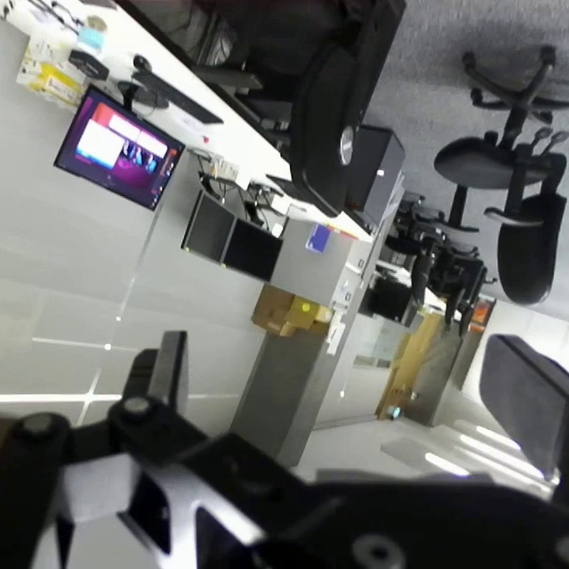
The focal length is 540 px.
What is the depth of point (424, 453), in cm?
644.1
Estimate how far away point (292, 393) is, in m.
4.560
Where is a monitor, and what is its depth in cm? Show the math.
Position in the image: (120, 152)
Opposite edges: (104, 186), (136, 115)
Apparent size = sqrt((136 - 104)**2 + (186 - 115)**2) = 78 px
True size ~ 35.0 cm
Depth = focal length * true size / apparent size = 540 * 35.0 / 78 = 242.3 cm
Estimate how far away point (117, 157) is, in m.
2.407
